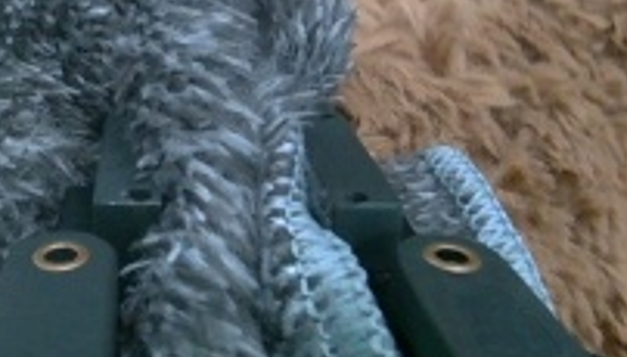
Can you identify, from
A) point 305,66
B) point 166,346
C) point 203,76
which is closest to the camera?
point 166,346

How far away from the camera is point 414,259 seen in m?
0.08

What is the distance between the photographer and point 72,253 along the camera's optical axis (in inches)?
2.99

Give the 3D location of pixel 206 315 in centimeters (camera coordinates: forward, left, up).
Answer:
(7.3, 1.2, -1.5)

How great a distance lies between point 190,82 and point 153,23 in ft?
0.04

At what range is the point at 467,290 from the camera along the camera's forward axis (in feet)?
0.25

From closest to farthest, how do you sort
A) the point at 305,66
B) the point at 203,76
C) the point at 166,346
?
the point at 166,346 < the point at 203,76 < the point at 305,66

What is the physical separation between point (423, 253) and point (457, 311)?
11 millimetres

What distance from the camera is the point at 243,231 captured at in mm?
82

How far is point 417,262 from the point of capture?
7.9cm

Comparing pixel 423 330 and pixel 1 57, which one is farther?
pixel 1 57

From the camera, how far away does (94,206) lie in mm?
83

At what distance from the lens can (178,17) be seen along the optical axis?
0.10 meters

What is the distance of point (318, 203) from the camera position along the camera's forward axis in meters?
0.09

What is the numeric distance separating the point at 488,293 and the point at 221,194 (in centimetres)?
3.2

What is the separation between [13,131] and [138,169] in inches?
2.02

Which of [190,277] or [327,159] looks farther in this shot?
[327,159]

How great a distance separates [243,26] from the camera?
0.10 m

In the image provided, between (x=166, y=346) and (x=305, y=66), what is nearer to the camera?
(x=166, y=346)

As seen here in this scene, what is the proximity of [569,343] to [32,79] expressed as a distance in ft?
0.35

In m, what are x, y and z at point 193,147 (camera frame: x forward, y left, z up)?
(0.088, 0.016, 0.004)

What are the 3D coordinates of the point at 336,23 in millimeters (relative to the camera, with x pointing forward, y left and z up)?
(120, -4, 27)
